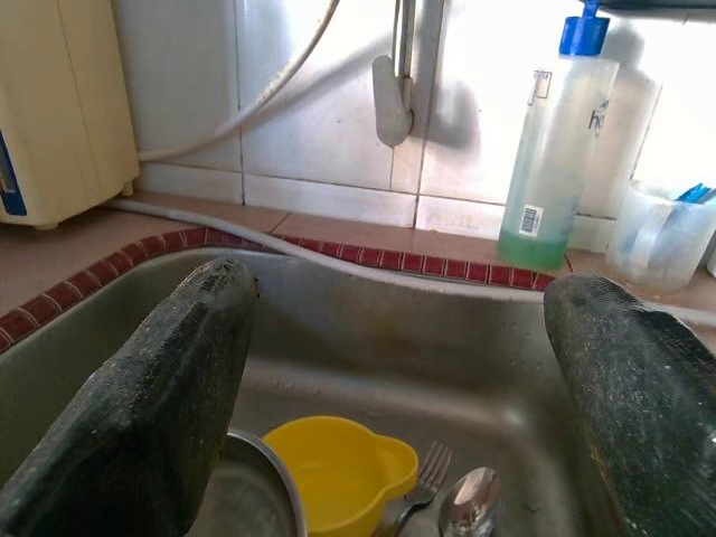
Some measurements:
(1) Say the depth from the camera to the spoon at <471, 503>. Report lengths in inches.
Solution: 13.8 inches
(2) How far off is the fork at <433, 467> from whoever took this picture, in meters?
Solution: 0.385 meters
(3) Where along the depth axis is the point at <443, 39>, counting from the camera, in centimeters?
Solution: 39.7 centimeters
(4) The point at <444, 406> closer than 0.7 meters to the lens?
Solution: yep
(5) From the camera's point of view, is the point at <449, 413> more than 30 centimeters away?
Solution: yep
